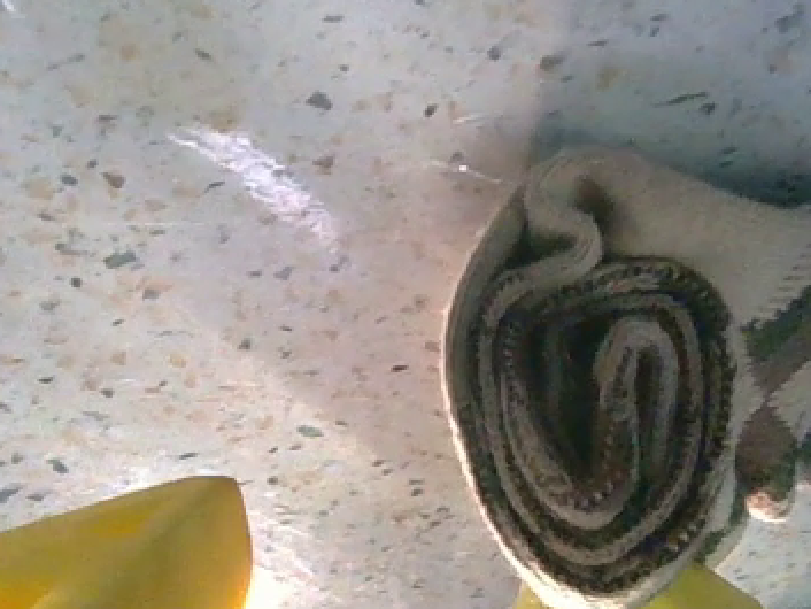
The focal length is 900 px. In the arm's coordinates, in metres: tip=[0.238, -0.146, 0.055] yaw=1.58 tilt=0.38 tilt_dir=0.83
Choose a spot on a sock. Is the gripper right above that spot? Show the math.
Sock: at (598, 387)
Spot straight below the gripper: (475, 276)
Offset right in the image ≈ 0.015 m
Offset up in the image ≈ -0.015 m
Image right, in the arm's axes = (cos(yaw), sin(yaw)) = (cos(1.58), sin(1.58)) = (-0.009, 1.000)
Image up, in the arm's axes = (-sin(yaw), cos(yaw)) = (-1.000, -0.009)
Move = offset right * image right + offset up * image up = 0.015 * (-0.009, 1.000) + (-0.015) * (-1.000, -0.009) = (0.015, 0.015) m
New position = tip + move = (0.238, -0.146) + (0.015, 0.015) = (0.253, -0.131) m
Distance to move = sqrt(0.015^2 + 0.015^2) = 0.021 m
Lined up (within 0.02 m)? 0.021 >= 0.02, so no
